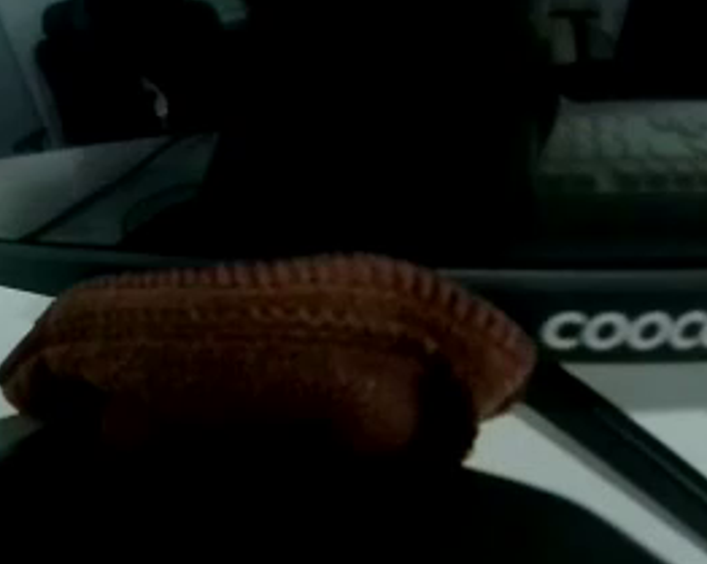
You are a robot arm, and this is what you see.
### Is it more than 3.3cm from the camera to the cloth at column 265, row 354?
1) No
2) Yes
2)

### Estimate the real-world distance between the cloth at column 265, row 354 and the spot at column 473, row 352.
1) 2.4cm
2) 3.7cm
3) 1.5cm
2)

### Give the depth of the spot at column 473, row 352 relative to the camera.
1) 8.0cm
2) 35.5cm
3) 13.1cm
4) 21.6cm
1)

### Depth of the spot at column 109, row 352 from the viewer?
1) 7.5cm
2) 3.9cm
1)

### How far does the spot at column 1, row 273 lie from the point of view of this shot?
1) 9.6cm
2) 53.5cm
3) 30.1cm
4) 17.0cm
1)

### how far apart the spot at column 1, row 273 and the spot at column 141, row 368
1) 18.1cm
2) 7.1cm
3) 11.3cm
2)

